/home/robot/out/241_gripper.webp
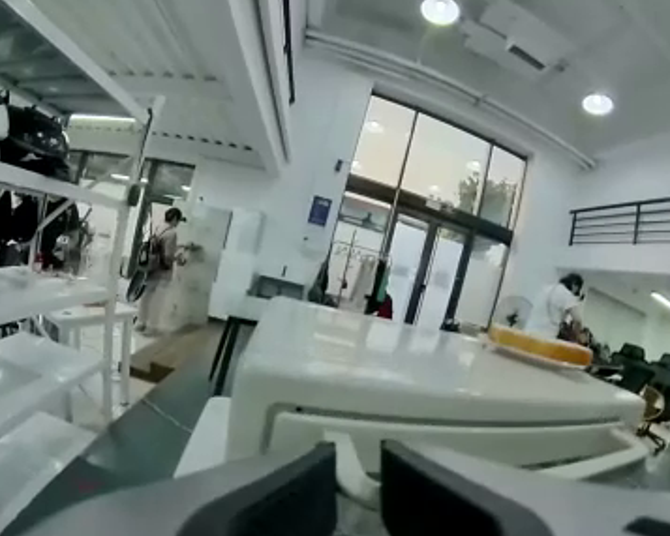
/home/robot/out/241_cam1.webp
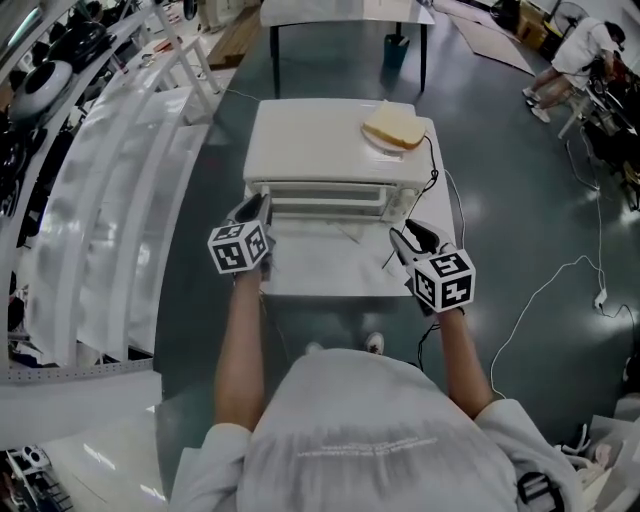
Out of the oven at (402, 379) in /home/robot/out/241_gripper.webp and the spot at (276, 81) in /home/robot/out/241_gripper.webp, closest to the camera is the oven at (402, 379) in /home/robot/out/241_gripper.webp.
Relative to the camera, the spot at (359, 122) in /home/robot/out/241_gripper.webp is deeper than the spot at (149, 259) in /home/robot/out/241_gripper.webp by 141cm.
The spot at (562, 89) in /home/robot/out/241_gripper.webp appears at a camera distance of 386cm.
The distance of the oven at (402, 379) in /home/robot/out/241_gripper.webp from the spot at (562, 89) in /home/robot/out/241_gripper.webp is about 646cm.
